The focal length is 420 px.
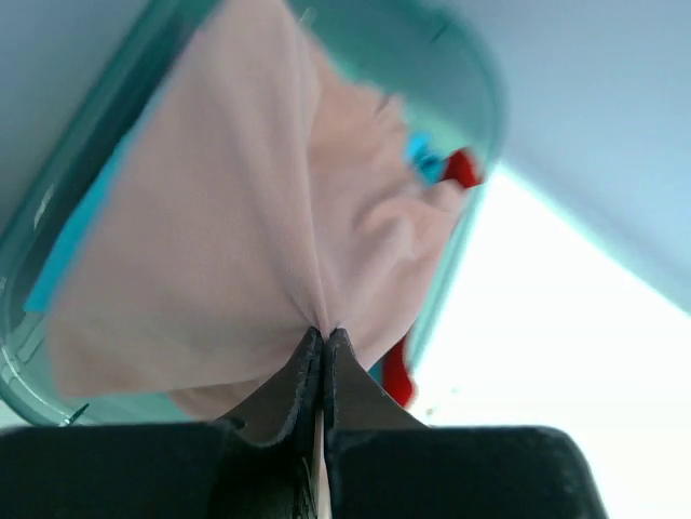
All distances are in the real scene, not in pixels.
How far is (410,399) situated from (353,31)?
0.281 meters

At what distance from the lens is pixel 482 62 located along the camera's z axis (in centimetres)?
32.6

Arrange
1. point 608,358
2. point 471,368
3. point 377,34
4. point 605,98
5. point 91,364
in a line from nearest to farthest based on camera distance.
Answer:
point 91,364
point 605,98
point 377,34
point 471,368
point 608,358

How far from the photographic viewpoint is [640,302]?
464 mm

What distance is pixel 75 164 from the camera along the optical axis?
9.24 inches

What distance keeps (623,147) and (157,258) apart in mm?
352

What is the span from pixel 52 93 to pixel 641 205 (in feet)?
1.509

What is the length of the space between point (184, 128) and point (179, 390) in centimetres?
11.6

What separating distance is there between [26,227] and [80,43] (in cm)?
10.5

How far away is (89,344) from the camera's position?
0.574 ft

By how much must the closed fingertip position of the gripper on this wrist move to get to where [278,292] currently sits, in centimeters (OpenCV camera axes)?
(-2.0, -1.3, 1.0)

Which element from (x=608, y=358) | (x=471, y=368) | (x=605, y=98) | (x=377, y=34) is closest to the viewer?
(x=605, y=98)

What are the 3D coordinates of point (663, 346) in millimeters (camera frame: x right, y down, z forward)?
(350, 94, 468)

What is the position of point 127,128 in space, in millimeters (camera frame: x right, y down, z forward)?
(-133, -80, 247)

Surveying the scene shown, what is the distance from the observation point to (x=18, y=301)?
22.2 cm

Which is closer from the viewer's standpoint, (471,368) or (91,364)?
(91,364)

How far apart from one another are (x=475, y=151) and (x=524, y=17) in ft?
0.305

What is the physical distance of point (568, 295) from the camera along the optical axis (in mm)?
435

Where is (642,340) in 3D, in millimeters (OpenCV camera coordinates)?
(321, 85, 459)

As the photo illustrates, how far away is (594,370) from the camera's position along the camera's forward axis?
0.436 m

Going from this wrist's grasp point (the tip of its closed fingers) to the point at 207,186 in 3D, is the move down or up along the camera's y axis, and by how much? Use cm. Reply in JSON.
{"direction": "up", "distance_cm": 5.8}

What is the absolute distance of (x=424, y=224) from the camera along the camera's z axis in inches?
9.64

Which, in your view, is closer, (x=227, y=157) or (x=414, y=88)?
(x=227, y=157)

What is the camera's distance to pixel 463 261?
40.3 cm

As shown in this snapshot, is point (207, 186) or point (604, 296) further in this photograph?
point (604, 296)

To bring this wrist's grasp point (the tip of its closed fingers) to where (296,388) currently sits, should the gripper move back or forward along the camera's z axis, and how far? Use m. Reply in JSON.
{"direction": "back", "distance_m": 0.058}

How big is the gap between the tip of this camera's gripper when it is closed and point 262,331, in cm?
2.6
